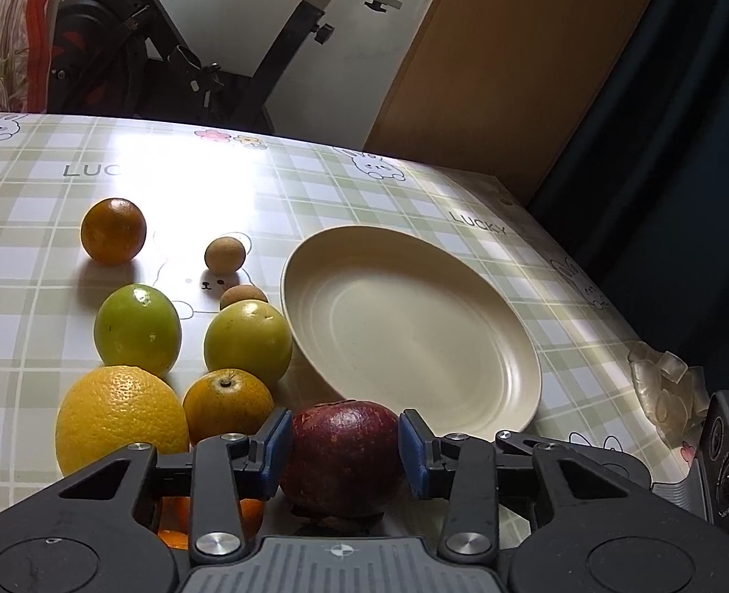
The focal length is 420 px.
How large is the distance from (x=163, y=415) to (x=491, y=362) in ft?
0.788

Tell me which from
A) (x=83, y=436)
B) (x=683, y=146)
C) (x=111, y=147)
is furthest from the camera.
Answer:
(x=683, y=146)

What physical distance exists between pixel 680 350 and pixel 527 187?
0.399 metres

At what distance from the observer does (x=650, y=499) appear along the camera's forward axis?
62 millimetres

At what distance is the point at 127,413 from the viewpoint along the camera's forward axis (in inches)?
5.12

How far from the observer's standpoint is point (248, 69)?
1.185m

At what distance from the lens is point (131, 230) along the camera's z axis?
0.228 m

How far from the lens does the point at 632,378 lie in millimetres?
396

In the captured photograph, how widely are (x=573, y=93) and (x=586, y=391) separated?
0.524 meters

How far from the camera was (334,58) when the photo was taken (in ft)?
3.891

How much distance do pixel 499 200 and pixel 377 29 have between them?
0.853m

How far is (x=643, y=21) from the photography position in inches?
19.18

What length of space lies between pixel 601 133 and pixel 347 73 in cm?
87.8

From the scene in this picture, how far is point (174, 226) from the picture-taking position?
11.44 inches

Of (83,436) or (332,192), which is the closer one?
(83,436)

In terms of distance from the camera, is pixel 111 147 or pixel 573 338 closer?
pixel 111 147

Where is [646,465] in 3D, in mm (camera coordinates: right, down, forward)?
(261, 149, 305)

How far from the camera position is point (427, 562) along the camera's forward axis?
5.5 centimetres

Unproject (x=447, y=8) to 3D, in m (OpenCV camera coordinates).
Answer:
(0.135, -0.450, 0.548)

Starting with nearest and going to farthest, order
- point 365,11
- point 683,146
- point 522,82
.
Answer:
point 683,146 < point 522,82 < point 365,11

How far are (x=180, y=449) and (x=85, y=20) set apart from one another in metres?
1.228

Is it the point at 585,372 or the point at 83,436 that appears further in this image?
the point at 585,372

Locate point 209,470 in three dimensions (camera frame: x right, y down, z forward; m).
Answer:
(-0.033, 0.037, 0.082)
